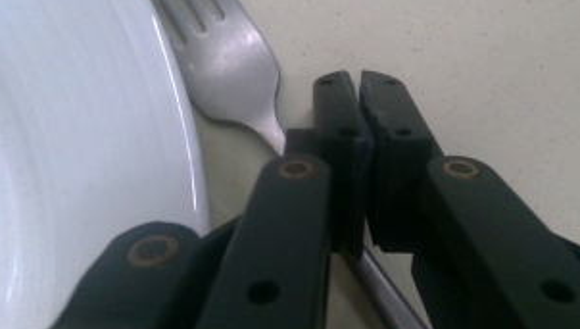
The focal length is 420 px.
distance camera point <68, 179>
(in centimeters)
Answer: Approximately 8.1 centimeters.
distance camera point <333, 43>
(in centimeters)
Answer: Approximately 10.9 centimeters.
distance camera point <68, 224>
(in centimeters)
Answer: Approximately 8.2 centimeters.
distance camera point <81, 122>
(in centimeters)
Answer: Approximately 7.9 centimeters.
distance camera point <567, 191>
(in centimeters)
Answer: Approximately 11.4 centimeters.
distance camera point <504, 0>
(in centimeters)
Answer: Approximately 11.0 centimeters.
